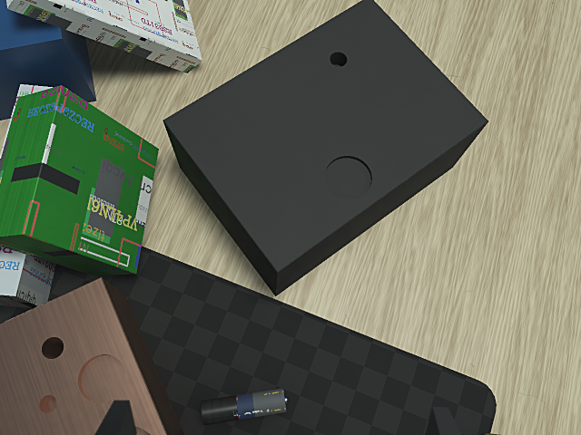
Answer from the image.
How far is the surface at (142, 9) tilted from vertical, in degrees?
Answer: Approximately 44 degrees
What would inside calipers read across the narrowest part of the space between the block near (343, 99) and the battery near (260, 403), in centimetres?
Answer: Approximately 5.8 cm
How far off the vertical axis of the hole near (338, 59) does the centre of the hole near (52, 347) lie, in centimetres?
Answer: Approximately 23.6 cm
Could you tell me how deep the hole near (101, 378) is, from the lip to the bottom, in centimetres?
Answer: Approximately 0.5 cm
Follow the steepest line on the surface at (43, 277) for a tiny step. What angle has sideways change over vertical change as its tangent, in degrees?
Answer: Approximately 0 degrees
